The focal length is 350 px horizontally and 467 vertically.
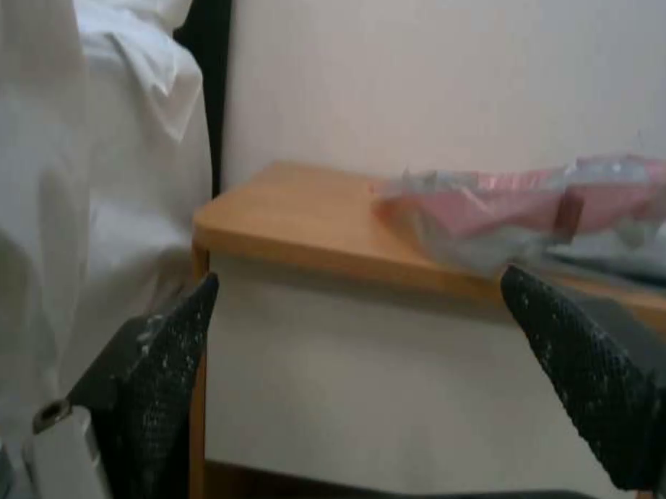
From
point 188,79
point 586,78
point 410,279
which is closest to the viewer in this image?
point 410,279

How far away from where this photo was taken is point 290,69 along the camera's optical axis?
1.794ft

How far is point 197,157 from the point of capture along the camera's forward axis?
452 millimetres

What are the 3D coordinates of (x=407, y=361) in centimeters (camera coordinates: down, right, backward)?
(7.0, 6.2, -29.1)

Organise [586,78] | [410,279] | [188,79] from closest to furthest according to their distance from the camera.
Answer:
1. [410,279]
2. [188,79]
3. [586,78]

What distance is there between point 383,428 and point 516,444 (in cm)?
11.7

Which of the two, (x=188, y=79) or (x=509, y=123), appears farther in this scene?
(x=509, y=123)

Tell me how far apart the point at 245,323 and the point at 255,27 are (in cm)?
39.4

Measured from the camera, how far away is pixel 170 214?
0.373 metres

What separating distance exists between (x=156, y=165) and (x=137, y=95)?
56mm

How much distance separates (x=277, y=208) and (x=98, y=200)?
0.476 feet

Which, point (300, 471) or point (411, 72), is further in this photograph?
point (411, 72)

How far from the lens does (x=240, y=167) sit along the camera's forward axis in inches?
22.87

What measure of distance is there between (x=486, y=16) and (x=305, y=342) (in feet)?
1.531

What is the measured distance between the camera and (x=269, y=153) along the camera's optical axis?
1.884ft

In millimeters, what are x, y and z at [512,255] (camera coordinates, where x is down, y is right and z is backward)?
(3, 128, -249)

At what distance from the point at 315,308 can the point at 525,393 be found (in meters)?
0.185

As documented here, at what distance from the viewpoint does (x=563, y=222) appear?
0.224 metres

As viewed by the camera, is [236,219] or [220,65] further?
[220,65]

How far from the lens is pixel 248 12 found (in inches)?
20.96

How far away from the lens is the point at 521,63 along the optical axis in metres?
0.530

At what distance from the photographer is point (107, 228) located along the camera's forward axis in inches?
10.56

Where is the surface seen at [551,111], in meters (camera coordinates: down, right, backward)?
(-0.160, 0.339, -0.540)
